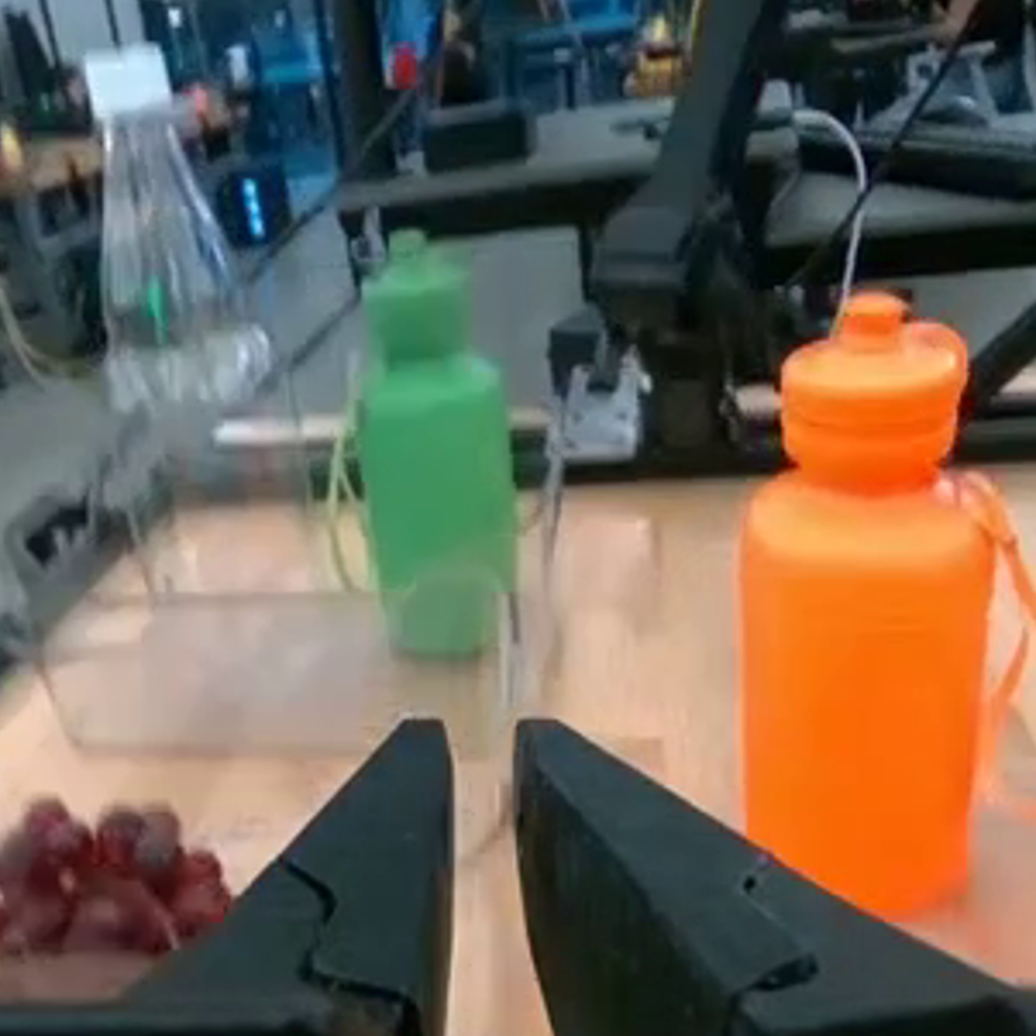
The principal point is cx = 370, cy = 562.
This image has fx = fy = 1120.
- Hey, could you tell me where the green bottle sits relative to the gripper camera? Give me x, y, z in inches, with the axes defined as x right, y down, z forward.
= [1.1, -2.0, 19.5]
